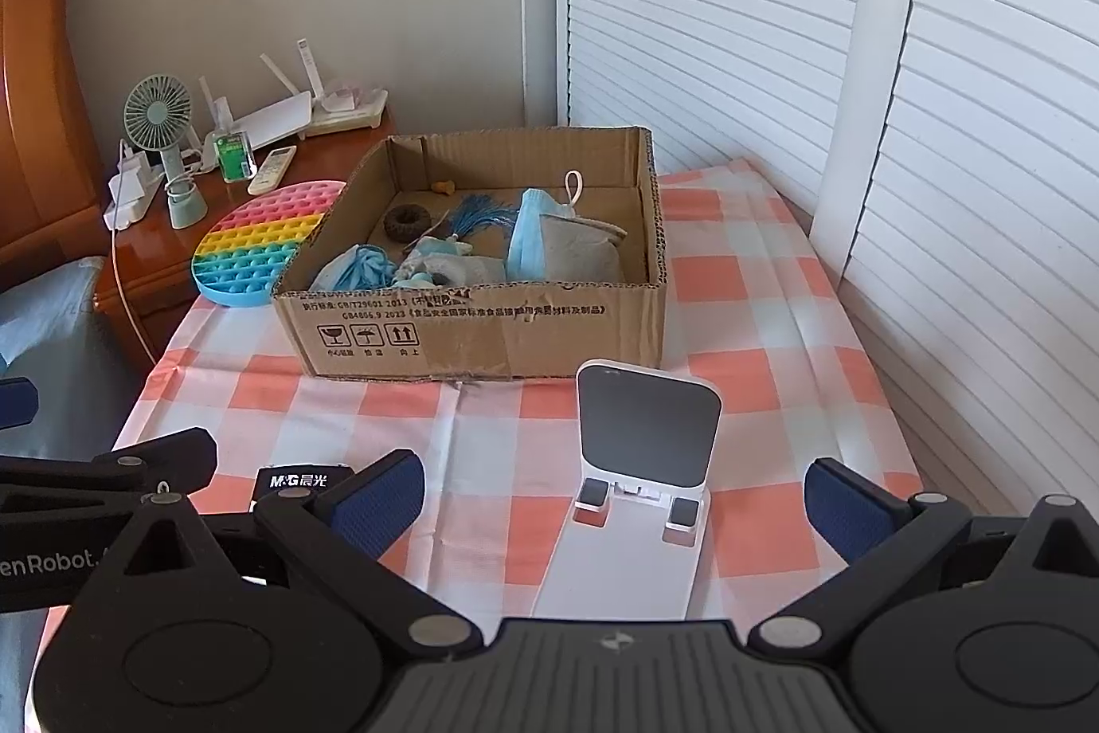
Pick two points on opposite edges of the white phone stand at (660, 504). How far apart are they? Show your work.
Real span ≈ 7.2 cm
Edges: (578, 490), (707, 513)
Span in the image = √((707 - 578)² + (513 - 490)²) = 131 px
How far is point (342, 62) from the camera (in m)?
0.909
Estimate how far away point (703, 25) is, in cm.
64.2
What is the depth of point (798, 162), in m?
0.571
